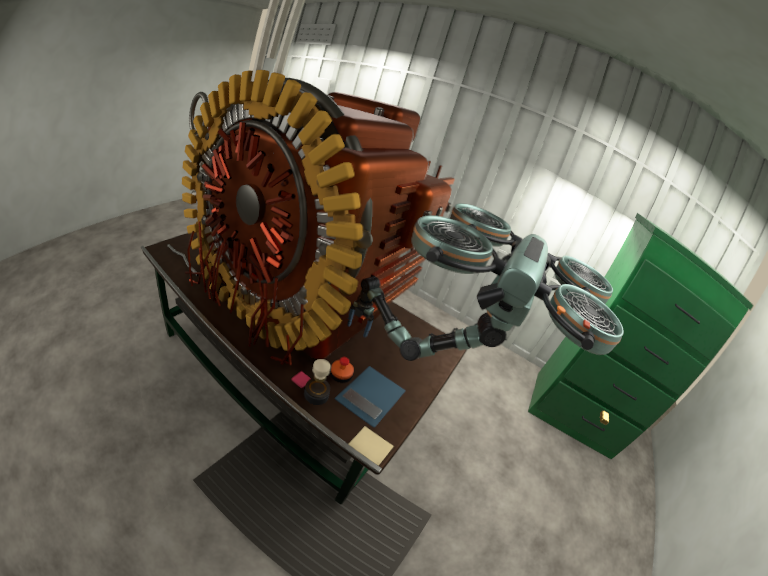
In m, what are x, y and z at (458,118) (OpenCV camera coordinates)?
(0.732, -1.664, 2.784)

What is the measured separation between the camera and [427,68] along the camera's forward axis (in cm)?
271.7

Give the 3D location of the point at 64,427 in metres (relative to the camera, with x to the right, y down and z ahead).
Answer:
(-2.187, 0.955, 1.247)

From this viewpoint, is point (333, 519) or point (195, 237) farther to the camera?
point (195, 237)

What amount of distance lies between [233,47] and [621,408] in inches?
255.89

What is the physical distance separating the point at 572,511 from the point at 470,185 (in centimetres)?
310.2

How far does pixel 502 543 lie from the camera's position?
1.552 meters

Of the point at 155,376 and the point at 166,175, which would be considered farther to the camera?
the point at 166,175

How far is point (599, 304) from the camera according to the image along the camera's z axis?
0.856 metres

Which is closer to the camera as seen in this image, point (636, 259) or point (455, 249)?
point (455, 249)

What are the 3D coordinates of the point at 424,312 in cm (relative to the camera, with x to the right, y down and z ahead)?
(44.9, 27.2, 352.6)

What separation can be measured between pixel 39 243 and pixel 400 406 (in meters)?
4.851

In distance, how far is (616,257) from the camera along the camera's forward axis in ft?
7.507

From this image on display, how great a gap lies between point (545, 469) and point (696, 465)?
1.641 metres

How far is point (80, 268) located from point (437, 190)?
12.411 ft

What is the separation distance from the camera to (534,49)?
209.7cm

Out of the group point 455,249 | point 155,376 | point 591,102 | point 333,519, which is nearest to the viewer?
point 455,249

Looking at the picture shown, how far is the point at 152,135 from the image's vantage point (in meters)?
3.306

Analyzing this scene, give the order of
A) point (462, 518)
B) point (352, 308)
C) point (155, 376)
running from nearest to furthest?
1. point (352, 308)
2. point (462, 518)
3. point (155, 376)

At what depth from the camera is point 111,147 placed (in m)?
2.849

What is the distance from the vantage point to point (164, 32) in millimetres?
2508

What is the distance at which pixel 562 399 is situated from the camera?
7.715ft

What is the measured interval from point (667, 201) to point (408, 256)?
248.2cm
